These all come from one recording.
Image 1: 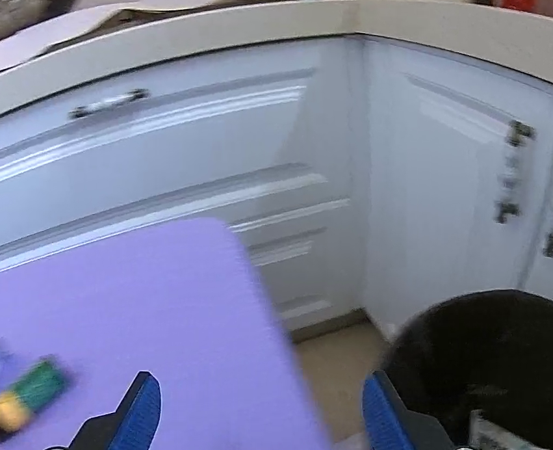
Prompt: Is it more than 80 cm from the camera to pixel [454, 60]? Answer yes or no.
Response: no

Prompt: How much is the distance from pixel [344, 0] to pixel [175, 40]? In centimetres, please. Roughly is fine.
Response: ~26 cm

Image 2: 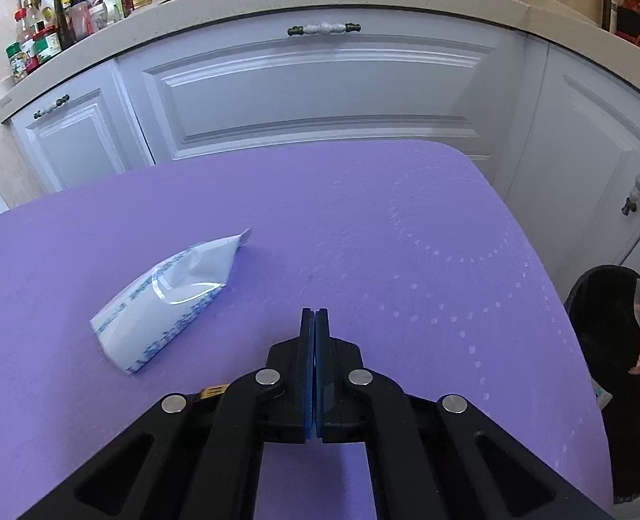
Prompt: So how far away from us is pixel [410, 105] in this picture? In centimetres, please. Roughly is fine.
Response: ~50 cm

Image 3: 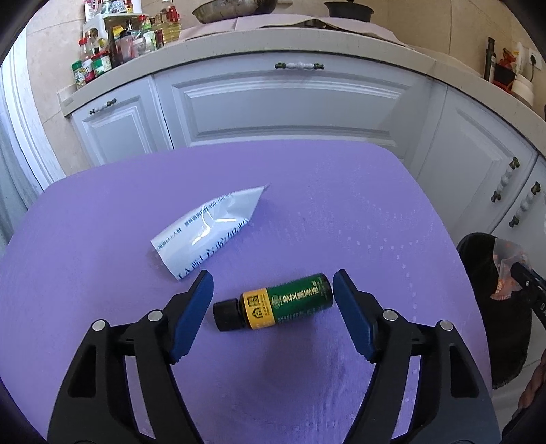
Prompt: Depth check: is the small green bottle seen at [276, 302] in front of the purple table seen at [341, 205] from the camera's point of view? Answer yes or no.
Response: yes

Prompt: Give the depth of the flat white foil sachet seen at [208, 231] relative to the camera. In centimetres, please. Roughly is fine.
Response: ~15 cm

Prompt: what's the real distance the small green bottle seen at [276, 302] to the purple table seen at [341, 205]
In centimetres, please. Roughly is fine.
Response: ~11 cm

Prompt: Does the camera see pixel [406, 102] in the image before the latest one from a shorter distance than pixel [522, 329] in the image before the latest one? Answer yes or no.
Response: no

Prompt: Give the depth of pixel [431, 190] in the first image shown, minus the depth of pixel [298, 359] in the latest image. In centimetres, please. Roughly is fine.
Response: 46 cm

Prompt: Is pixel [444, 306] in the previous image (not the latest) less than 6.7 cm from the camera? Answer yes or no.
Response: no

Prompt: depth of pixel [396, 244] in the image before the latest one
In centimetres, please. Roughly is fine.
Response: ~17 cm

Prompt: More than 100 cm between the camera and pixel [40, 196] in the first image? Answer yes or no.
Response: no

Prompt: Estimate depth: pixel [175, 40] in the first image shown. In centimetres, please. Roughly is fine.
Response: ~52 cm

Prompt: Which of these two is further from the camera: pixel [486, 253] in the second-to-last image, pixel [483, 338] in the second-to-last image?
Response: pixel [486, 253] in the second-to-last image

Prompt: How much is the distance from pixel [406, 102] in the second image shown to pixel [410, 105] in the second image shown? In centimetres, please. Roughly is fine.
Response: ~1 cm

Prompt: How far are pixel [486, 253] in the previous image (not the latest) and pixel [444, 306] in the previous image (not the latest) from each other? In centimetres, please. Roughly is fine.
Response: ~5 cm

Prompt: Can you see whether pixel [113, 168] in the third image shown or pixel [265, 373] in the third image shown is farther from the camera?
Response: pixel [113, 168] in the third image shown

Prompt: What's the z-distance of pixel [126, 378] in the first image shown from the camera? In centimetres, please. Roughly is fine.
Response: ~21 cm

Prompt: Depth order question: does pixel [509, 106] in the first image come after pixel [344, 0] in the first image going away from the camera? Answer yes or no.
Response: no

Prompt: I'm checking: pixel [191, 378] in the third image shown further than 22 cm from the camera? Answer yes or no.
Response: no

